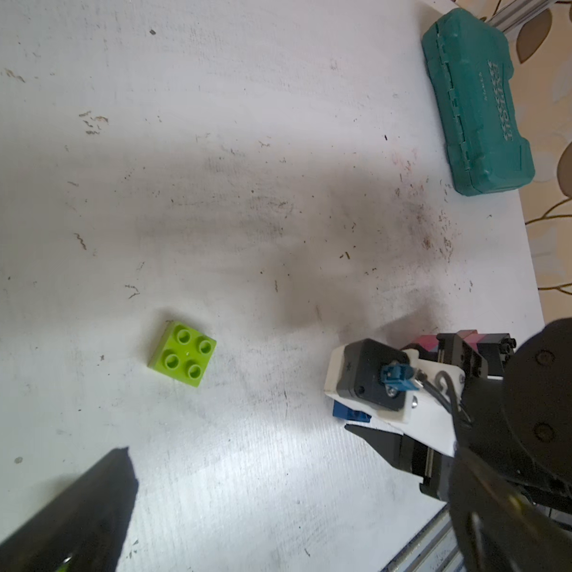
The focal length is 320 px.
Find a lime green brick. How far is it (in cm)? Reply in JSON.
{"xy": [186, 348], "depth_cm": 20.9}
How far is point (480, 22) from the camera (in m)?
0.487
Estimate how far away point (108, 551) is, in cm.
8.2
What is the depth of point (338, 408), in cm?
29.4
